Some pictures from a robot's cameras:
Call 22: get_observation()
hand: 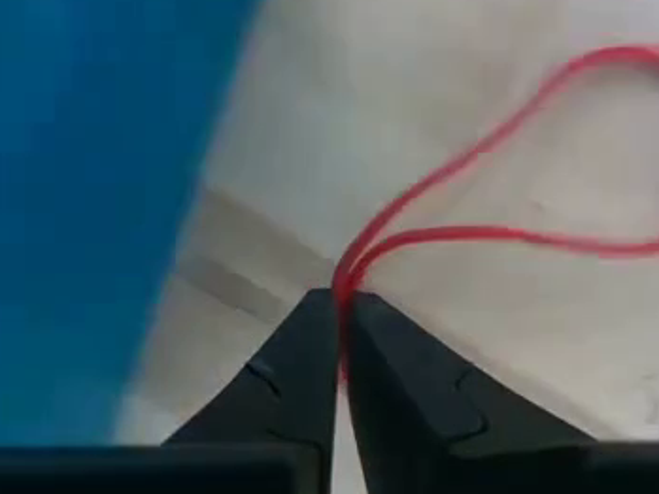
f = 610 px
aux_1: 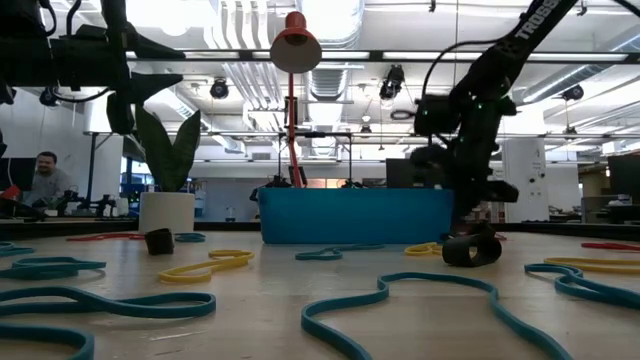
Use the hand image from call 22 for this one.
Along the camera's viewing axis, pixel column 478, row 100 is 5 inches out.
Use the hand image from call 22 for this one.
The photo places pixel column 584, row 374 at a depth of 5 inches.
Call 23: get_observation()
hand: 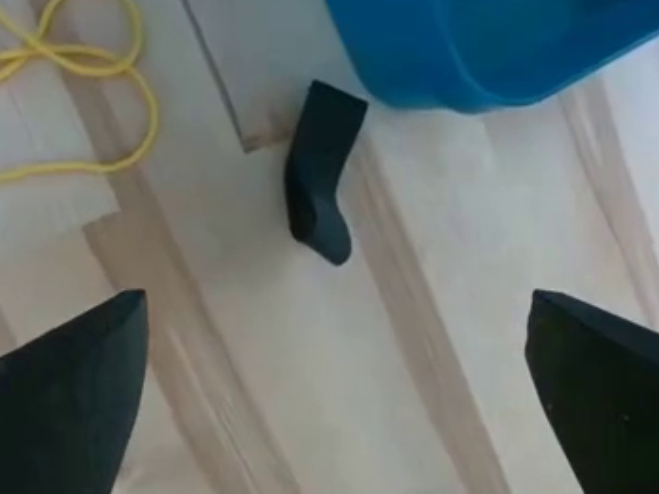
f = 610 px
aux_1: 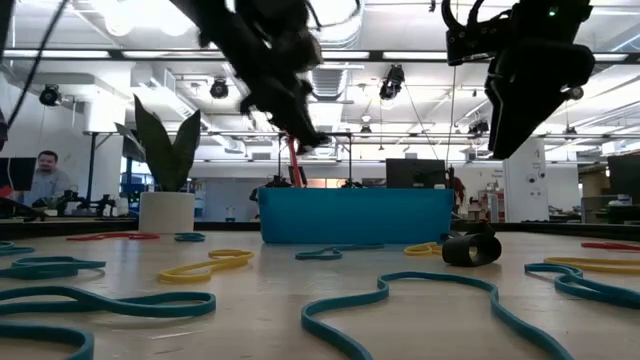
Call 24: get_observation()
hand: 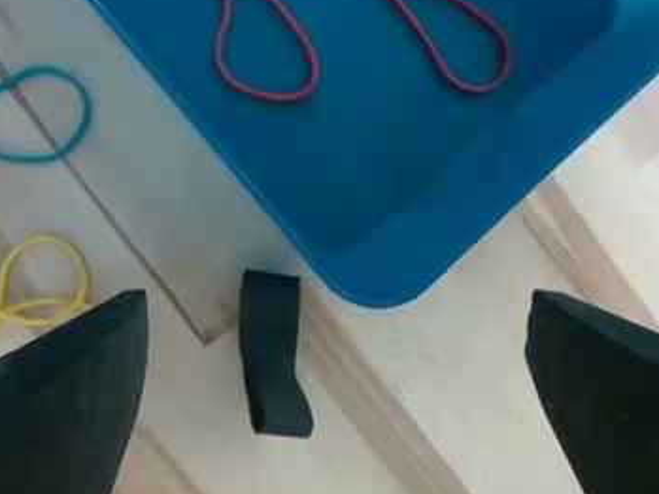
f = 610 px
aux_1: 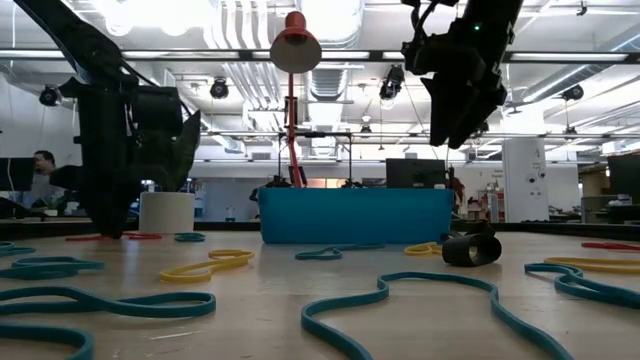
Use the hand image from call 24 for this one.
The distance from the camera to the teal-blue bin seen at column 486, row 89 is 9 inches.
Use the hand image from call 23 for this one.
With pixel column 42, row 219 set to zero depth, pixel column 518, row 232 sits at 2 inches.
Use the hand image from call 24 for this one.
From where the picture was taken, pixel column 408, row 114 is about 9 inches away.
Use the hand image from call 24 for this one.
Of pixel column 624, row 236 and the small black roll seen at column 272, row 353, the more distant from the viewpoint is pixel column 624, row 236.
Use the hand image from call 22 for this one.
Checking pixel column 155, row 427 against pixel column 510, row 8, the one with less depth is pixel column 510, row 8.
